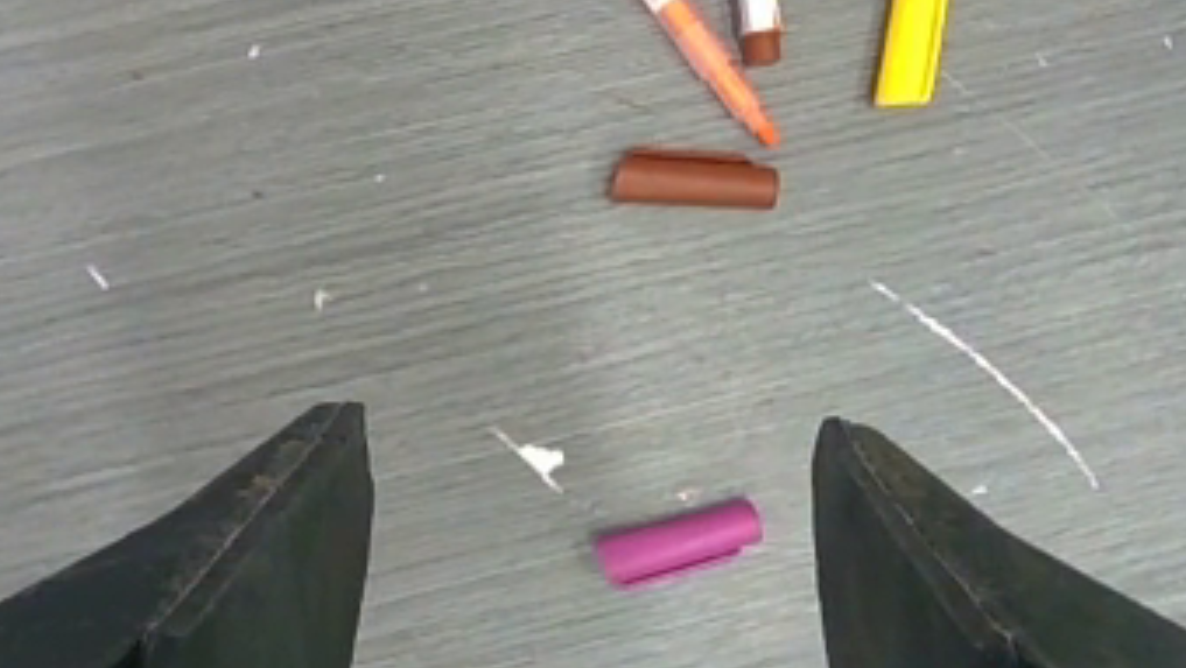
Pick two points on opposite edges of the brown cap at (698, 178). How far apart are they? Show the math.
True span ≈ 4.1 cm
Edges: (614, 173), (778, 183)
Span in the image = √((778 − 614)² + (183 − 173)²) = 164 px
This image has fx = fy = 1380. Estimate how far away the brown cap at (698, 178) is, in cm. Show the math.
Distance from the camera = focal length × true span / span in the image = 1380 × 4.1 / 164 = 34.5 cm
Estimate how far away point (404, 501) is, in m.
0.35
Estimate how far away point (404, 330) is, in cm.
34.9
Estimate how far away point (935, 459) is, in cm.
35.4
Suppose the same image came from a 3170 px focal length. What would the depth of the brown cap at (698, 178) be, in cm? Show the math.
Distance from the camera = focal length × true span / span in the image = 3170 × 4.1 / 164 = 79.2 cm
